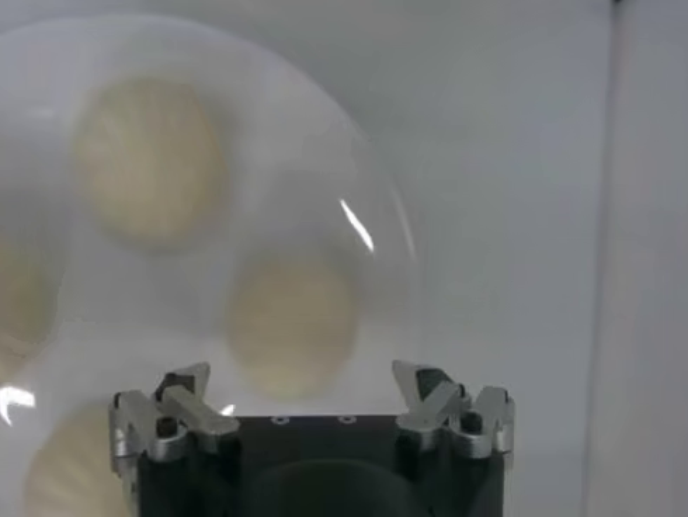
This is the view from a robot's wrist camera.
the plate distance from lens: 27.9 cm
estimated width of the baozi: 7.9 cm
